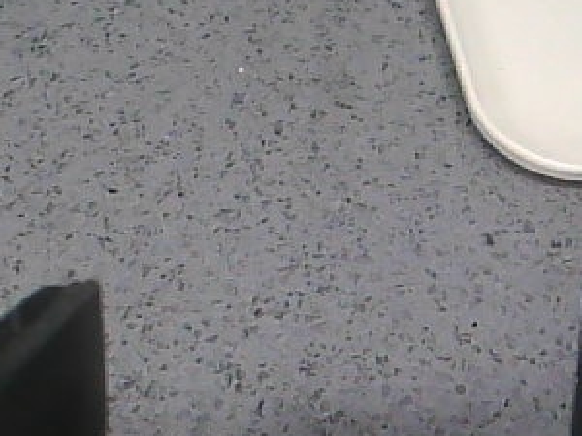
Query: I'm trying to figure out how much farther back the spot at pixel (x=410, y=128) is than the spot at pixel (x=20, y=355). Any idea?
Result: 21.0 centimeters
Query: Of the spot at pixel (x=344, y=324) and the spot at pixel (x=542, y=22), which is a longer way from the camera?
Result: The spot at pixel (x=542, y=22)
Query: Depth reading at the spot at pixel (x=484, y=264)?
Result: 28.4 centimeters
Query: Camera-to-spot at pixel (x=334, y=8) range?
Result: 33.1 centimeters
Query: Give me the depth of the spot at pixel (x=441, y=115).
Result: 30.9 centimeters
